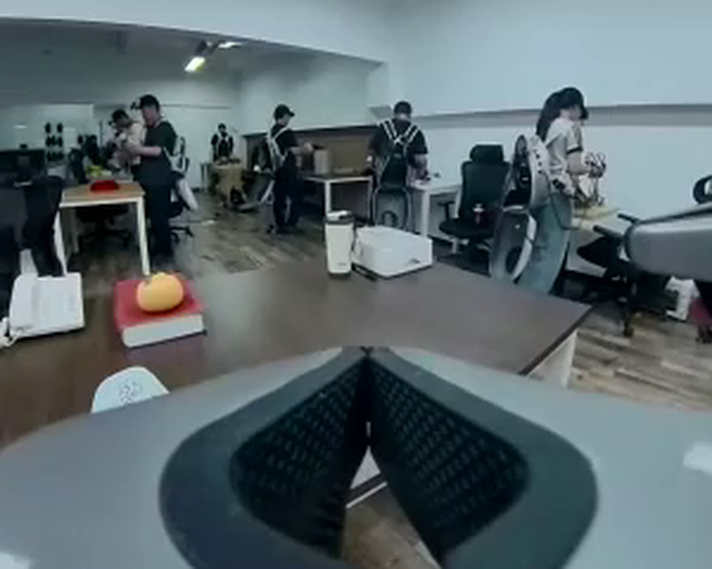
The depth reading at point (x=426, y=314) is 0.85 m.
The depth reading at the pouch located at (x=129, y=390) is 0.46 m.
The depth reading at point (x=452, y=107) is 3.24 m.
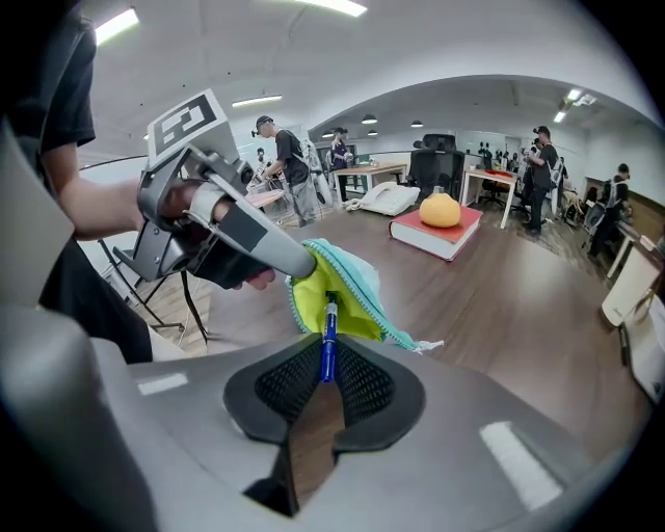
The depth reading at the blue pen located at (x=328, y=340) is 0.11 m.
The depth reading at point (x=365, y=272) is 0.14 m.
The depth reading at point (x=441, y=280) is 0.26 m.
